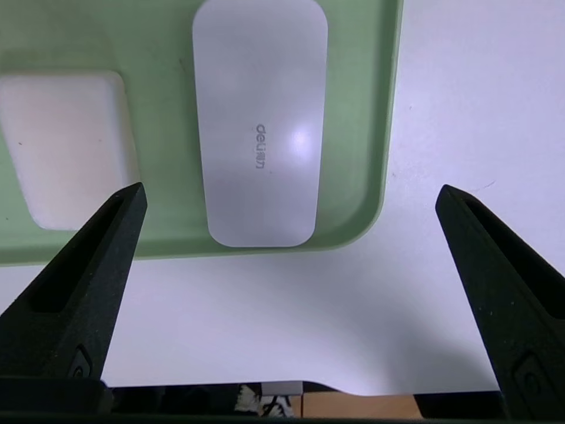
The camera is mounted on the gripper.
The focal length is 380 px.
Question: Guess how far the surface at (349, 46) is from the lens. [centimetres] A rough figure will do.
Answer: about 20 cm

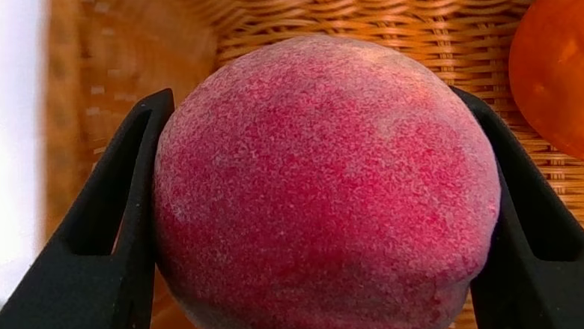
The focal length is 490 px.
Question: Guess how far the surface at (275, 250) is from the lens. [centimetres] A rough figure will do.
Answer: about 8 cm

